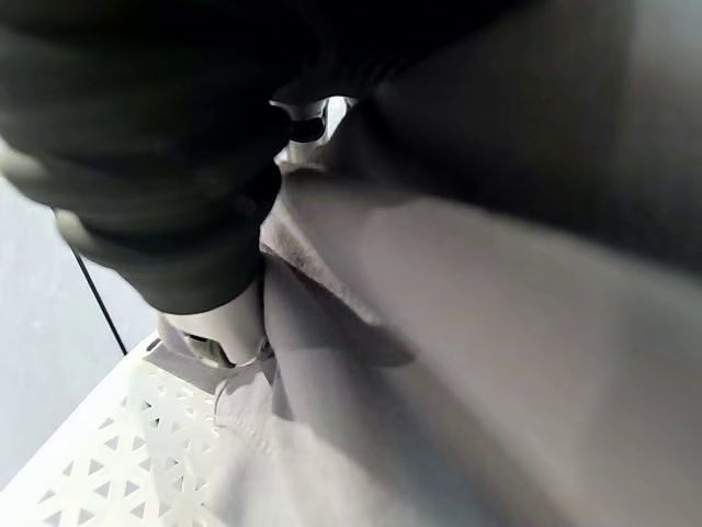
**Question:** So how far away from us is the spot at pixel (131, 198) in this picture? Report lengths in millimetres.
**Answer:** I'd estimate 49 mm.

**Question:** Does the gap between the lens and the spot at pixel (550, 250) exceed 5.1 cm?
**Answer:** Yes.

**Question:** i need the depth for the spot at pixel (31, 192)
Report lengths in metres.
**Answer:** The spot at pixel (31, 192) sits about 0.050 m away.

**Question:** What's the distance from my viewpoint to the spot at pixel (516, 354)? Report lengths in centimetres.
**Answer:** Its depth is about 6.2 cm.

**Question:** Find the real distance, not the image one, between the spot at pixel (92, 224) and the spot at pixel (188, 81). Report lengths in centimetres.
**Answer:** I'd say 2.8 cm.

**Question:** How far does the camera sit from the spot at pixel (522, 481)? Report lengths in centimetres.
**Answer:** Looks like 5.7 cm.

